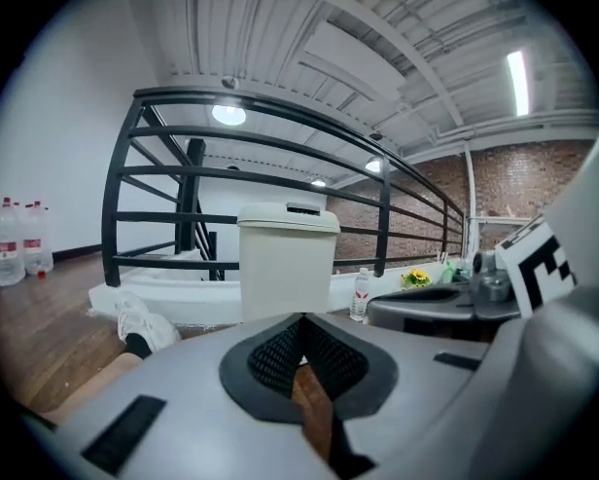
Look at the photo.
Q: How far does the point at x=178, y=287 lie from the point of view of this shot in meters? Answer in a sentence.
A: The depth is 0.51 m.
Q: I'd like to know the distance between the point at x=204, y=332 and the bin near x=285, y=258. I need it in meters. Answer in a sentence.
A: It's about 0.43 m.
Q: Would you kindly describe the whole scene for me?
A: This is a wide-angle indoor view of a room with a wooden floor, a metal railing and a white ceiling with exposed beams and lights. A pale bin stands in front of the railing, with plastic bottles to the left and a brick wall to the right. Part of a person's leg and shoe can be seen on the left, and the grey and black gripper fills the foreground.
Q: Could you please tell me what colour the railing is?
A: The railing is black.
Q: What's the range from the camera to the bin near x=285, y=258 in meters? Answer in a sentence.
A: The bin near x=285, y=258 sits about 0.25 m away.
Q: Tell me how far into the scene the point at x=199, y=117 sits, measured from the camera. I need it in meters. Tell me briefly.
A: About 2.45 m from the camera.
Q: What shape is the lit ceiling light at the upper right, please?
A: It is a long, narrow strip.
